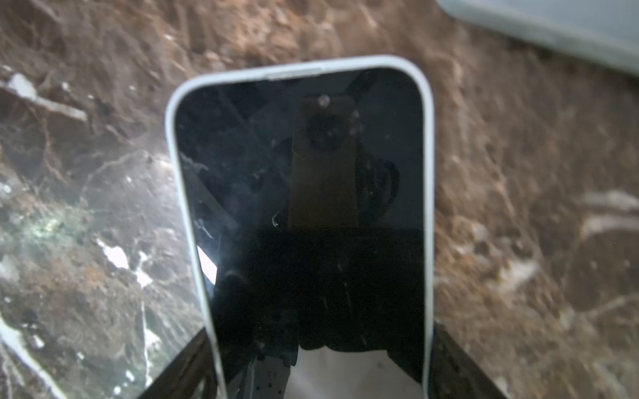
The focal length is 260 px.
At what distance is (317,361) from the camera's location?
97 millimetres

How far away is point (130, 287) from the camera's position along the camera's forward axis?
104 mm

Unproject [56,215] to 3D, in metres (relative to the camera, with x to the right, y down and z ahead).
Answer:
(-0.100, 0.006, 0.100)

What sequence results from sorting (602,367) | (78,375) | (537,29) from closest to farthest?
(537,29) → (602,367) → (78,375)

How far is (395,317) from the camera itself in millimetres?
93

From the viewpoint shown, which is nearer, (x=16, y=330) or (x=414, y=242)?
(x=414, y=242)

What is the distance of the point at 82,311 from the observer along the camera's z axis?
0.356 feet

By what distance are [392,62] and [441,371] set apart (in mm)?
90

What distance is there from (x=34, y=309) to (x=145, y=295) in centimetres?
5.1

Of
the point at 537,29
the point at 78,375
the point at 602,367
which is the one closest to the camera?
the point at 537,29

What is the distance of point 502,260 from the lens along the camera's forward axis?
89 mm

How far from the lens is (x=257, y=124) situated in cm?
8.3

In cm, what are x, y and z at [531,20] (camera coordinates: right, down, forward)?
(5.9, -4.7, 7.0)

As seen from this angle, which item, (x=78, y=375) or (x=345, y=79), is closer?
(x=345, y=79)

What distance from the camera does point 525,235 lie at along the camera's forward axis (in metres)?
0.087

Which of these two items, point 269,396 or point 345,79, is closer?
point 345,79

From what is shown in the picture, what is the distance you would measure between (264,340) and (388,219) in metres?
0.061

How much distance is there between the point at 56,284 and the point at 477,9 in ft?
0.569

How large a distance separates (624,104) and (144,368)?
19.4 centimetres

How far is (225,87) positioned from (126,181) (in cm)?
5.0

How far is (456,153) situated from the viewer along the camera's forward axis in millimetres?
83

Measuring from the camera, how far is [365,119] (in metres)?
0.081

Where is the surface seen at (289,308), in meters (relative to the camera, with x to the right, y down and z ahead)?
(-0.011, 0.036, 0.094)
